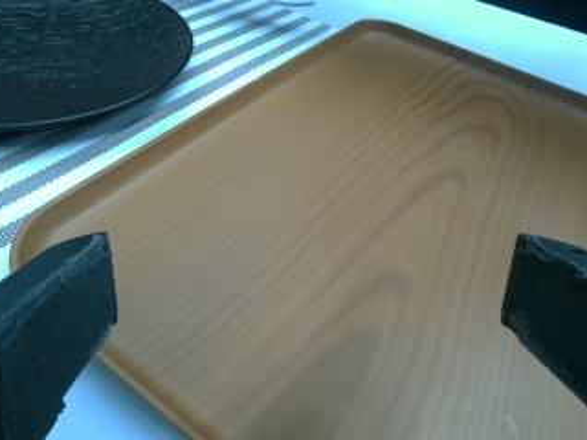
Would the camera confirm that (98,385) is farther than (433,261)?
No

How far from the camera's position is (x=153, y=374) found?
0.142 meters

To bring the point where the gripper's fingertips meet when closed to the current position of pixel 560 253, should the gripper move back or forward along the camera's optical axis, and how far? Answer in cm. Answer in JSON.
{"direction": "back", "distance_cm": 3.6}

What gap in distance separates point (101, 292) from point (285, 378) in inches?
3.60

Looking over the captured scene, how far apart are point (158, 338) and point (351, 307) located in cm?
8.1

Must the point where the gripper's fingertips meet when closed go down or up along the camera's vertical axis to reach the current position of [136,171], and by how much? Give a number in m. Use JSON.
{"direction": "up", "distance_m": 0.033}

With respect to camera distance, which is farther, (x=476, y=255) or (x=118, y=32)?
(x=118, y=32)

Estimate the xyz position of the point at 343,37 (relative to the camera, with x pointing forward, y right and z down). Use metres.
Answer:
(0.354, 0.044, -0.162)

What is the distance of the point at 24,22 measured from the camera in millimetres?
283

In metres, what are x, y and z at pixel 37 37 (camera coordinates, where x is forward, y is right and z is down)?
(0.275, -0.184, -0.132)

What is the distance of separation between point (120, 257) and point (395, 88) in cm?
24.3

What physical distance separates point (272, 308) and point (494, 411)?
0.309ft

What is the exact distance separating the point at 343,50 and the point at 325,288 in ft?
0.810

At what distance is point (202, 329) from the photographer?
15.7cm

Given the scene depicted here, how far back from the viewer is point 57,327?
0.212ft

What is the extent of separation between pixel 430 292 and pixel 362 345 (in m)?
0.047

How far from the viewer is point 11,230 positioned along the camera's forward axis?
175 mm

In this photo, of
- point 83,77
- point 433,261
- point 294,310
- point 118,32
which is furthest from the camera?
point 118,32

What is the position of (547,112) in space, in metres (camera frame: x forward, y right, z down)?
(0.328, 0.204, -0.086)

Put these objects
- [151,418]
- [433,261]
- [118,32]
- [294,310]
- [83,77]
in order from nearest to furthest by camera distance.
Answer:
[151,418], [294,310], [433,261], [83,77], [118,32]

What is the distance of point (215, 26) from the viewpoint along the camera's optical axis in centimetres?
35.2

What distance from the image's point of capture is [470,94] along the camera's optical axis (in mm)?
329

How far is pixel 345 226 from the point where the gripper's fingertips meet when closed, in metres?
0.097

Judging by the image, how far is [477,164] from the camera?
26.5 cm

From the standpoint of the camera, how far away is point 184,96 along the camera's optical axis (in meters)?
0.270

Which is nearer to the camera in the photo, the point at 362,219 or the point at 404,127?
the point at 362,219

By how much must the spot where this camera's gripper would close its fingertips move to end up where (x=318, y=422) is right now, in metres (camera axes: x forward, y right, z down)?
(0.027, 0.005, 0.064)
